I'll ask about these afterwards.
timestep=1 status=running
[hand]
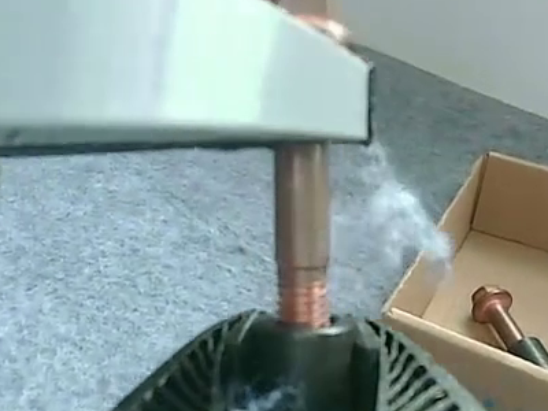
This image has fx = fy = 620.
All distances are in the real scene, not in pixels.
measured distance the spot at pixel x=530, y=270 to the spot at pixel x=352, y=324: 25 cm
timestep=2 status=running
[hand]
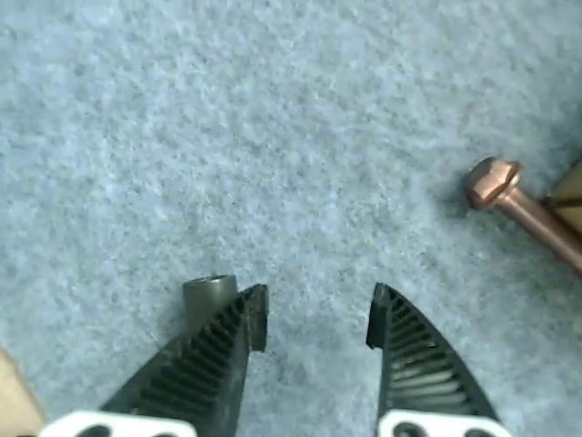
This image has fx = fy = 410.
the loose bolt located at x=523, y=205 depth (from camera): 14 cm
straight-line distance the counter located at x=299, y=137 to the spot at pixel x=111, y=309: 9 cm
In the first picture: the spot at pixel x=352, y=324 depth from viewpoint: 11 cm
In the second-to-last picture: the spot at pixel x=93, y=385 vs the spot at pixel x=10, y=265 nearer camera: The spot at pixel x=93, y=385
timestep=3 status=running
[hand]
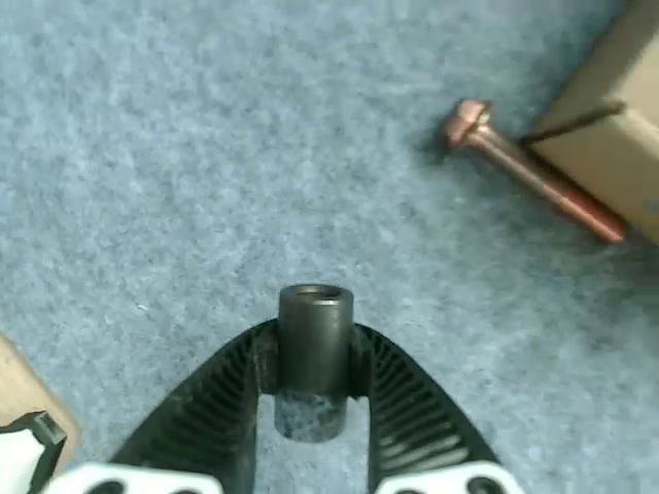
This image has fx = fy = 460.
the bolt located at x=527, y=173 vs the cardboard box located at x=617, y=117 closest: The cardboard box
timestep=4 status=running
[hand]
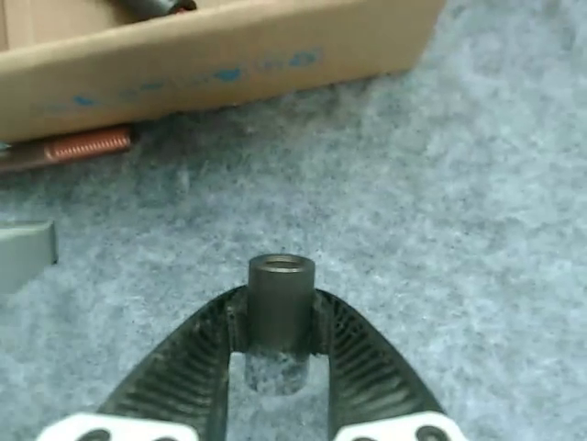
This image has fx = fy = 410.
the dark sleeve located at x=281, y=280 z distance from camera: 11 cm
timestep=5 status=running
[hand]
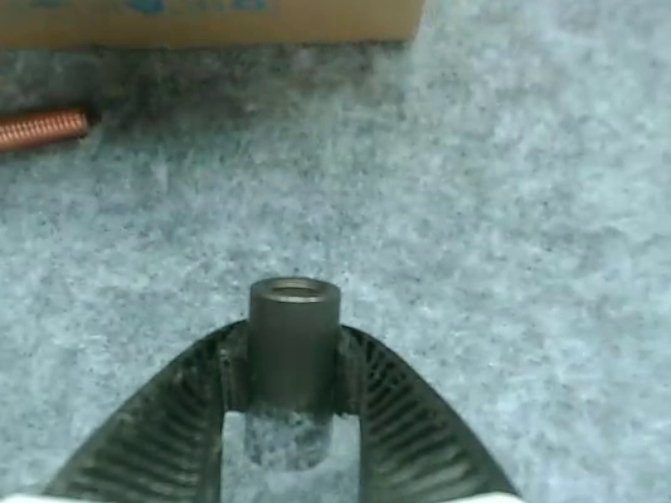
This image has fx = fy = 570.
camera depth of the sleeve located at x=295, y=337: 11 cm
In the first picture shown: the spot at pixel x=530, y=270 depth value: 33 cm
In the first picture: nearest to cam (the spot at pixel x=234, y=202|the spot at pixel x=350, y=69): The spot at pixel x=350, y=69
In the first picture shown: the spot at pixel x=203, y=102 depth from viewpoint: 7 cm
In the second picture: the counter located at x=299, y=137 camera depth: 15 cm
